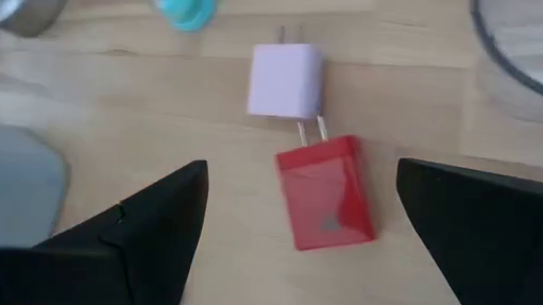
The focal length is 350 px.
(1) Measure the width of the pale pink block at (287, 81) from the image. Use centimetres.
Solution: 4.3 cm
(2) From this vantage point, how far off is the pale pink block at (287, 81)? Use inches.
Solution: 7.8 in
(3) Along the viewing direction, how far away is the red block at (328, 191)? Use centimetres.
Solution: 18.0 cm
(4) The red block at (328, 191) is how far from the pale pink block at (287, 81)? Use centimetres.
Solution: 6.6 cm
